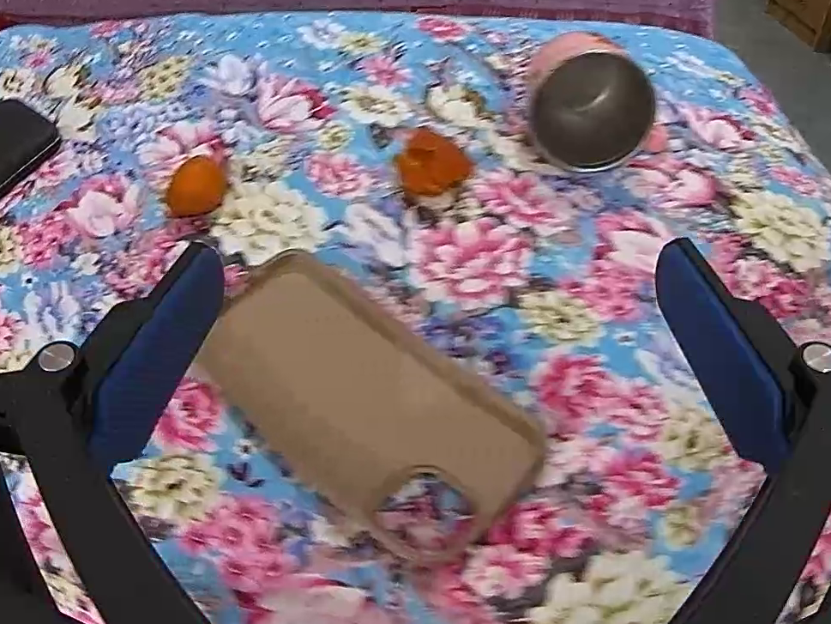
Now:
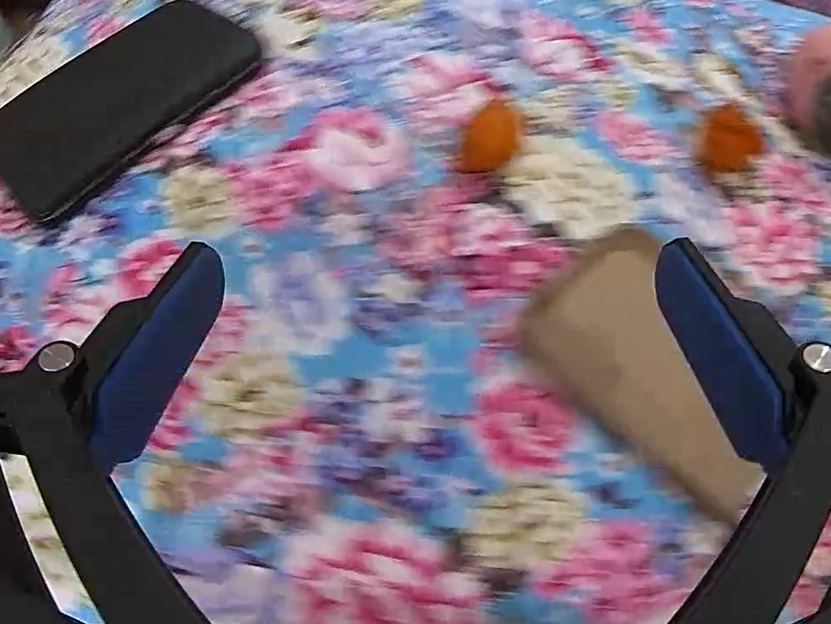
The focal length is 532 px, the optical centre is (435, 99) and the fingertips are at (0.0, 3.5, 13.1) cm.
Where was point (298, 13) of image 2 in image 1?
[89, 101]
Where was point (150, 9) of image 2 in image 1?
out of view
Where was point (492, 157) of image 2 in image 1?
[193, 202]
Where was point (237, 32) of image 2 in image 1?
[43, 122]
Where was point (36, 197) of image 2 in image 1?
out of view
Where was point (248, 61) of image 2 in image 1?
[44, 144]
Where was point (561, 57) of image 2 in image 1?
[291, 111]
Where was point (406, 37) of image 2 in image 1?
[163, 112]
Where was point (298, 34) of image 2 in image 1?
[86, 119]
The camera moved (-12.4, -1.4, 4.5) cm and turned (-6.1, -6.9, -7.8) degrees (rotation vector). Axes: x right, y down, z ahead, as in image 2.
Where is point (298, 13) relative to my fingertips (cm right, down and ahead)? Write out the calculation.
In image 1: (89, 101)
Lens distortion: too large to triangulate
Depth by eye ≈ 30.3 cm
Right of the camera ≈ -8.1 cm
Down from the camera ≈ -5.1 cm
Offset = (right, down, depth) − fingertips = (-8.1, -5.1, 30.3) − (0.0, 3.5, 13.1) = (-8.1, -8.6, 17.2) cm
Is that point where the fingertips would close? no
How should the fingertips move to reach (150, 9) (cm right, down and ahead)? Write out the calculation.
In image 1: out of view, so can't triangulate
Depth by eye ≈ 28.9 cm
Right of the camera ≈ -17.5 cm
Down from the camera ≈ -5.5 cm
Offset = (right, down, depth) − fingertips = (-17.5, -5.5, 28.9) − (0.0, 3.5, 13.1) = (-17.5, -9.0, 15.8) cm
Is that point where the fingertips would close? no
